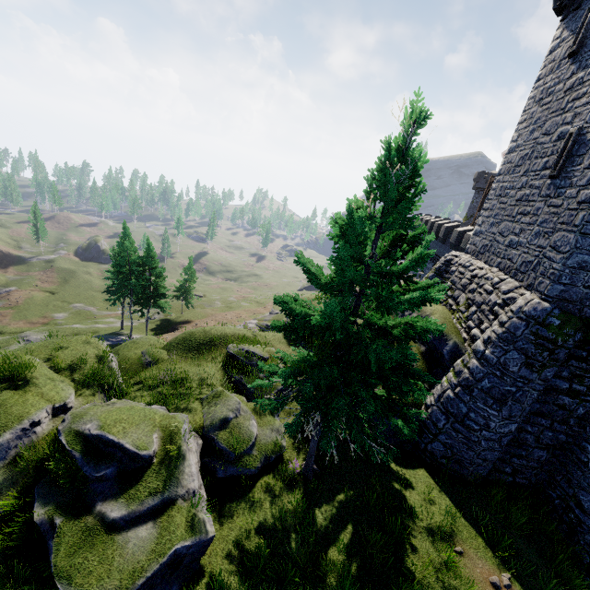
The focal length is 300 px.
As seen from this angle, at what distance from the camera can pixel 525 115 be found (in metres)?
17.0

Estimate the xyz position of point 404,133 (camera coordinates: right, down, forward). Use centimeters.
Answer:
(254, -376, 685)

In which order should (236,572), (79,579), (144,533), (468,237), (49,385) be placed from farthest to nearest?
(468,237) > (49,385) > (236,572) > (144,533) > (79,579)

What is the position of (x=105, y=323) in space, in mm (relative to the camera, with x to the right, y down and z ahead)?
(-30504, 4527, 47500)

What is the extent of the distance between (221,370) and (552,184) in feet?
60.1

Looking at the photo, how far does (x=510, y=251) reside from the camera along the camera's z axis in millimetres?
14930

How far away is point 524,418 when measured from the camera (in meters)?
12.3

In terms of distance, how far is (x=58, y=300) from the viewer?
57.0 m

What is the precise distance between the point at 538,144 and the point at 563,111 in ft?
5.12

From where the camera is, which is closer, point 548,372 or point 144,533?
point 144,533

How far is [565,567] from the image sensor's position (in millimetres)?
9727

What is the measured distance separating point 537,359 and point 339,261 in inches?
378

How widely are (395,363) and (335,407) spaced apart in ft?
6.28

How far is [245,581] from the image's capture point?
813 centimetres

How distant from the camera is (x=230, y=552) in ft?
28.9

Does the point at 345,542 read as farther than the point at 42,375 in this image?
No

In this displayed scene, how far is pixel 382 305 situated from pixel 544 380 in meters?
8.51

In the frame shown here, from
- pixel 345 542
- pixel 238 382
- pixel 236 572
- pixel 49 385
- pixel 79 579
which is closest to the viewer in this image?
pixel 79 579

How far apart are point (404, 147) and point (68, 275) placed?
8091 cm

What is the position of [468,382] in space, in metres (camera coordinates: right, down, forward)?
(7.33, 3.67, 12.44)

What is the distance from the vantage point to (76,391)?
12.2 m

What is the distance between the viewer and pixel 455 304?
56.5 ft
